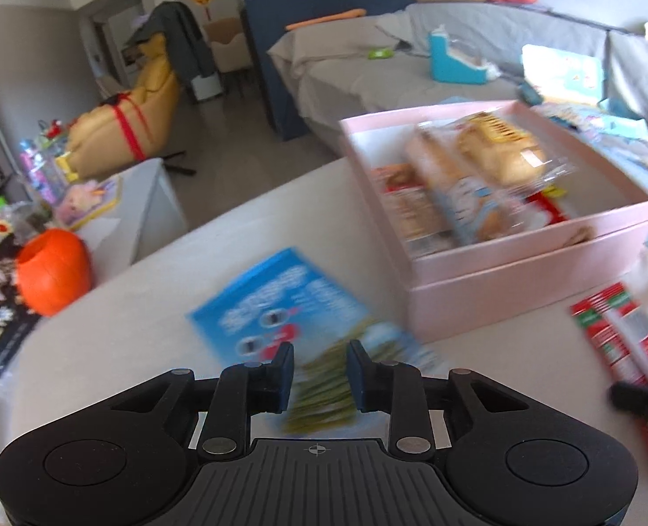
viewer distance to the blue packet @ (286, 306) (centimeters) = 19.4
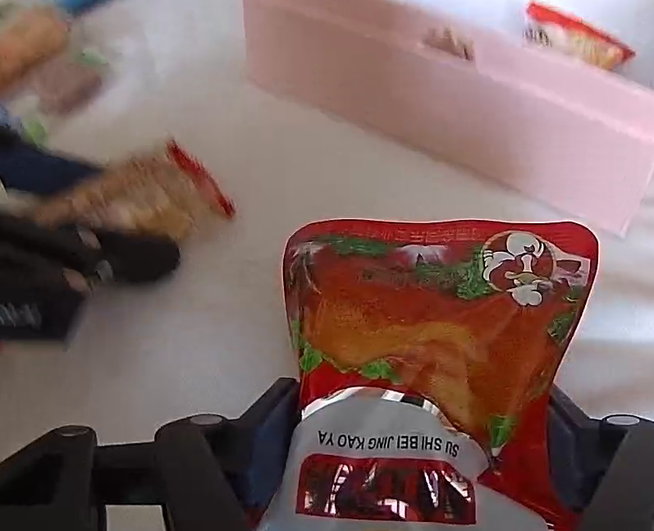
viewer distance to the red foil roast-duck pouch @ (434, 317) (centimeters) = 13.3
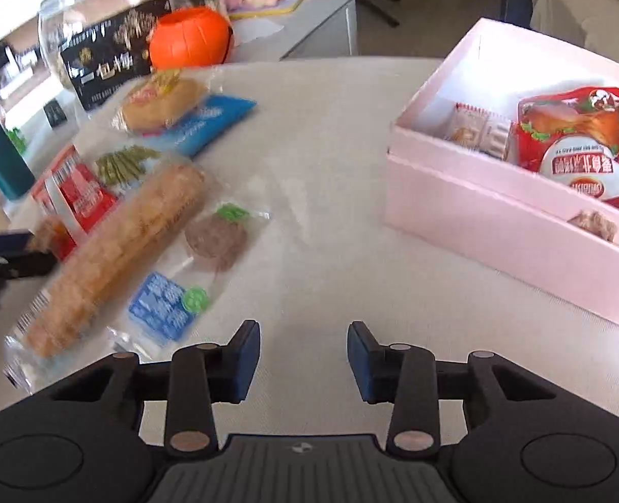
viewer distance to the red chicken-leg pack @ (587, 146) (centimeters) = 18.7
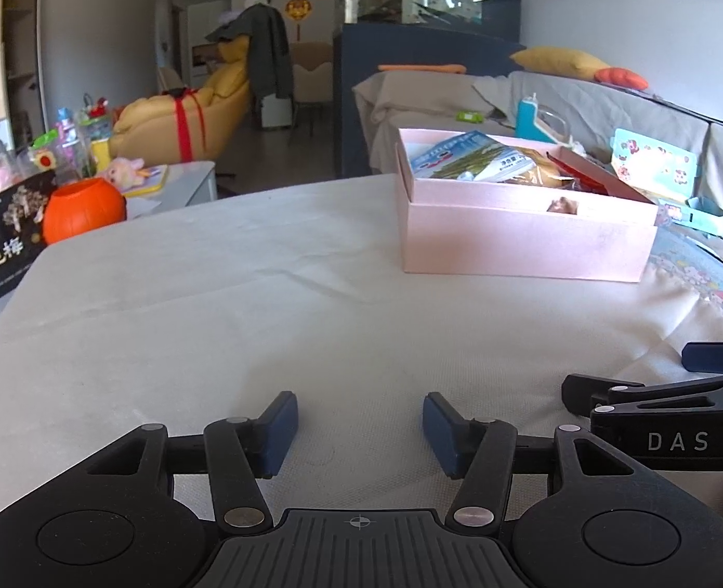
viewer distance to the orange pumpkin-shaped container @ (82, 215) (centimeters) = 46.9
